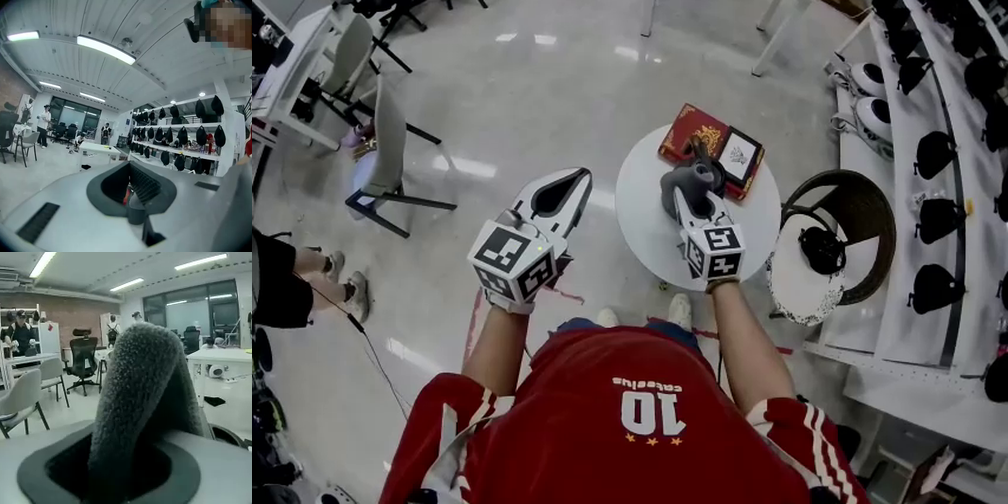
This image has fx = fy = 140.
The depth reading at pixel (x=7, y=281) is 2.2 m.
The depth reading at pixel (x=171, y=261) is 2.9 m.
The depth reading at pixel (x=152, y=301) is 4.8 m.
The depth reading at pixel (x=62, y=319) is 4.0 m.
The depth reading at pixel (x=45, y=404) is 2.1 m.
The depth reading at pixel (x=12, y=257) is 1.7 m.
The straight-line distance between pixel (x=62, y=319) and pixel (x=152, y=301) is 3.3 m.
